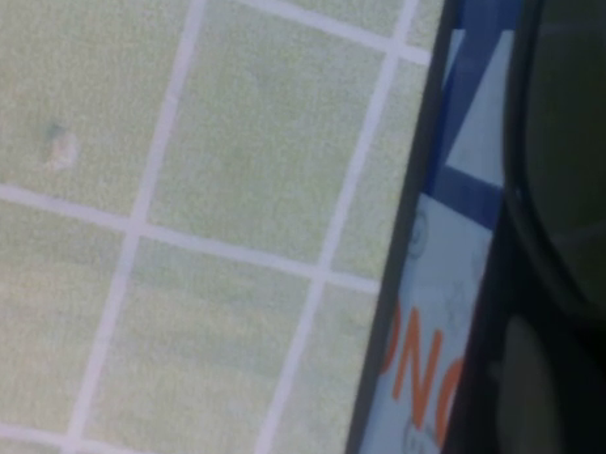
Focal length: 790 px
In this image, the depth of point <100, 442> is roughly 161 millimetres.
Checking point <169, 251> against point <529, 433>, the farther from the camera turns out to be point <169, 251>.
Point <169, 251> and point <100, 442> sit about 42 millimetres from each other.
The distance from point <254, 251> to point <132, 402> is 40 millimetres.
Along the camera's viewing axis, point <254, 251> is 160 millimetres out.
From where the picture was taken, point <223, 123> is about 153 millimetres away.
Between point <223, 123> and point <529, 433>, the distance is 89 millimetres.
